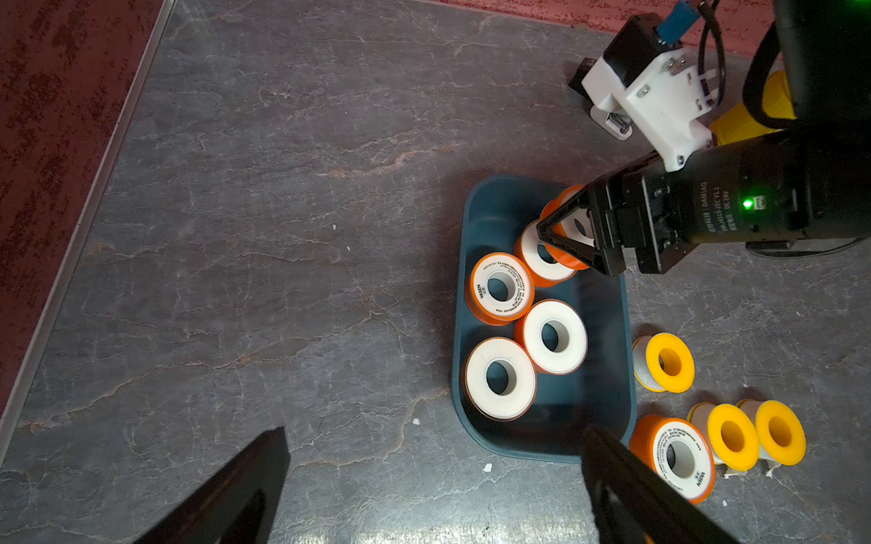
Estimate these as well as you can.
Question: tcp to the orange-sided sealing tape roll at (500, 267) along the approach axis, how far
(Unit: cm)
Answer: 23.3

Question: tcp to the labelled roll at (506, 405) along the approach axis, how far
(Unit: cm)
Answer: 13.8

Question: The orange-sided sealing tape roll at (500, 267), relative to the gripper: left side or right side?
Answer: right

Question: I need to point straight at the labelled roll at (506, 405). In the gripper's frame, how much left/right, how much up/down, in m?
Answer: right: 0.069, then down: 0.145

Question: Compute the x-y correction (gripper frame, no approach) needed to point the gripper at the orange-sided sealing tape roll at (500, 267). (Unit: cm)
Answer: right: 7.4, then down: 5.9

